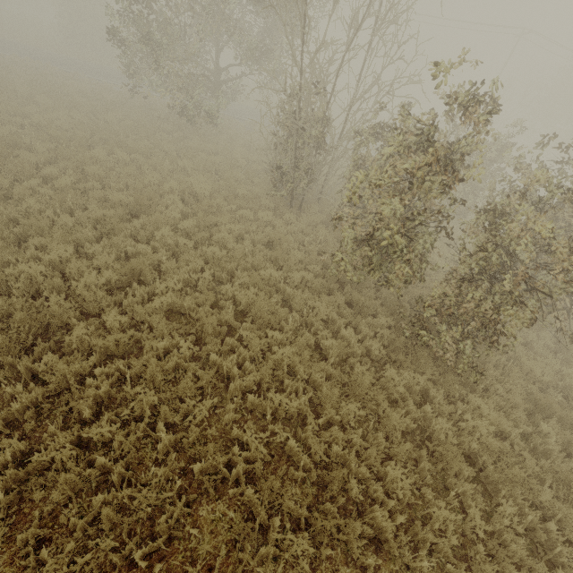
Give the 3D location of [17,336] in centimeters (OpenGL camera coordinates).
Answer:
(-446, -82, -475)

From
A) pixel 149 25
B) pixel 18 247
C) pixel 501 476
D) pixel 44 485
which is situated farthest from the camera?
pixel 149 25

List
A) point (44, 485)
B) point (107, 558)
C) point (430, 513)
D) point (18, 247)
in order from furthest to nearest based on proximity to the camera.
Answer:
point (18, 247) → point (430, 513) → point (44, 485) → point (107, 558)

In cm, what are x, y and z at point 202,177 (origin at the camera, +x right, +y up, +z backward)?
(-337, 438, -1155)

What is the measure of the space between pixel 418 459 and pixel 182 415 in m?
4.21

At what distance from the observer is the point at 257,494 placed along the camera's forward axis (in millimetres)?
3918

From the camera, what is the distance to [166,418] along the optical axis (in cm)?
462

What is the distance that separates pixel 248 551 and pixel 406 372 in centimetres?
423

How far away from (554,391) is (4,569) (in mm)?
10617

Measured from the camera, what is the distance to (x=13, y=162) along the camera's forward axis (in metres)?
9.23

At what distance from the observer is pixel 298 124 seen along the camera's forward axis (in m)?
9.39

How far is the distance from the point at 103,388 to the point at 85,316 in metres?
2.12

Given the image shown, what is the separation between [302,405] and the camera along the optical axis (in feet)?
17.2

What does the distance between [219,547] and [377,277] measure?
18.3 ft

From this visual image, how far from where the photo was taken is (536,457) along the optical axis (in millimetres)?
5691

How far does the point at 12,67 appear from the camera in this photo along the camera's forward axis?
1859 centimetres

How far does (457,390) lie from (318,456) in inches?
147

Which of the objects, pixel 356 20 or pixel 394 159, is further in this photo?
pixel 356 20

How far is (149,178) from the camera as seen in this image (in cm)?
1043

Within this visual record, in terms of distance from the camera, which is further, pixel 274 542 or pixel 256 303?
pixel 256 303

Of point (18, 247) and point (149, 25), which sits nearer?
point (18, 247)

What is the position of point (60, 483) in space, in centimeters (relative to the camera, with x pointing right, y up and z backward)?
(-269, -234, -340)

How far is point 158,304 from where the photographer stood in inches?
239
